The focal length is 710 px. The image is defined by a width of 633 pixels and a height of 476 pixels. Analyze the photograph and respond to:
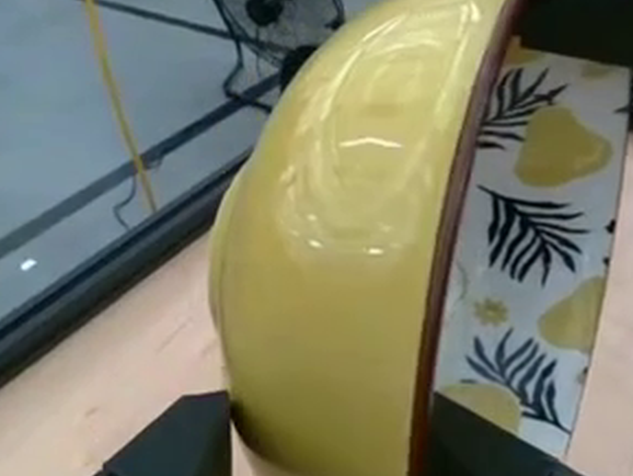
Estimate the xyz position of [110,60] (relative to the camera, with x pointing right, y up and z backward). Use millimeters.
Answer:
(-819, 700, -2763)

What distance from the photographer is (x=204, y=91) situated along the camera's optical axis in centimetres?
255.0

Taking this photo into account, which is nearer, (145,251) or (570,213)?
(570,213)

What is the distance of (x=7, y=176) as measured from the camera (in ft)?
6.778

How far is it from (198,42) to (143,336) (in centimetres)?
273.3

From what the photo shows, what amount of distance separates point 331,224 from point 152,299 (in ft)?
1.005

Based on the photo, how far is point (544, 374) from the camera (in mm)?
155

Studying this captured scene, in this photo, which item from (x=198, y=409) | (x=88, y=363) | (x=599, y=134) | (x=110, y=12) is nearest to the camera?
(x=198, y=409)

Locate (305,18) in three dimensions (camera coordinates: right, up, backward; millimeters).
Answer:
(-45, 705, -2346)

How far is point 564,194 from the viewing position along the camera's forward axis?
0.507 feet

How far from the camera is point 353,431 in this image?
0.084 meters

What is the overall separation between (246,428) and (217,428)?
0.015m

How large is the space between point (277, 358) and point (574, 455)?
0.262 metres

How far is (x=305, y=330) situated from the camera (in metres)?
0.088

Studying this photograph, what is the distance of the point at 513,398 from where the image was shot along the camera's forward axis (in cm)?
15.3

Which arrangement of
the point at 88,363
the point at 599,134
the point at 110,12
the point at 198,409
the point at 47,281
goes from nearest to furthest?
the point at 198,409
the point at 599,134
the point at 88,363
the point at 47,281
the point at 110,12

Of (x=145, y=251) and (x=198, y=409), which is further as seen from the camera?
(x=145, y=251)

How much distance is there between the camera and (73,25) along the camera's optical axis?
3.054m

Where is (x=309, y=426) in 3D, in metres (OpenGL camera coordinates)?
(-0.001, -0.024, -0.089)

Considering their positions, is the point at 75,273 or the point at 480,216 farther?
the point at 75,273

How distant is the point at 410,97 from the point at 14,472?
10.59 inches

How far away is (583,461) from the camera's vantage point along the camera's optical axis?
312 millimetres
